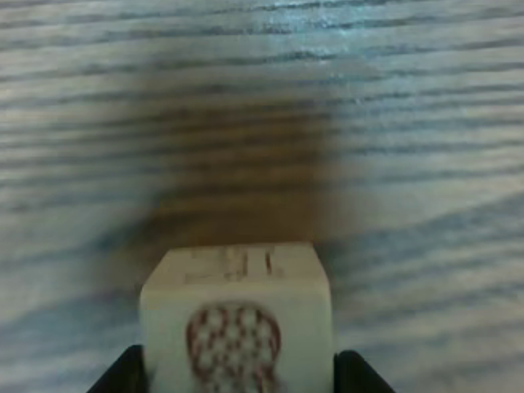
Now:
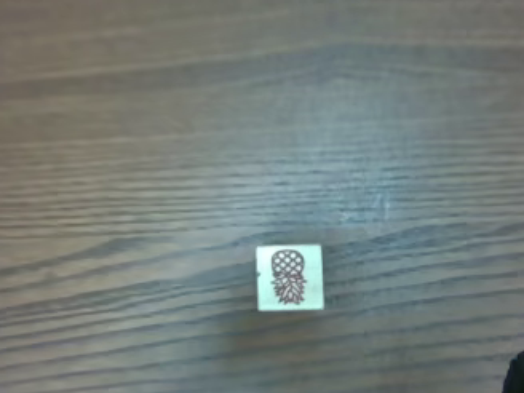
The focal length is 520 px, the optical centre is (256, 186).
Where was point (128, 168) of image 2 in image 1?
out of view
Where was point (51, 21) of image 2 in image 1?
out of view
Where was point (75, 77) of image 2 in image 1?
out of view
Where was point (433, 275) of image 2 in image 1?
out of view
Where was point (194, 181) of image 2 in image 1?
out of view
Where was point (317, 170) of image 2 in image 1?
[299, 48]
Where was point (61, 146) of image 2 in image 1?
out of view
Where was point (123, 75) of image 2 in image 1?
out of view
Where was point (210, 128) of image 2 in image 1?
out of view
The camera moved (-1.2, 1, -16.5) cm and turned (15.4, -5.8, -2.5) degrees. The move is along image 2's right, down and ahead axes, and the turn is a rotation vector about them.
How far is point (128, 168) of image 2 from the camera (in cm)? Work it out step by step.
Same point in image 1: out of view, so can't triangulate
Depth: about 28.3 cm
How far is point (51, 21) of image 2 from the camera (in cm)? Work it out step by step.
Same point in image 1: out of view, so can't triangulate
Depth: about 30.0 cm
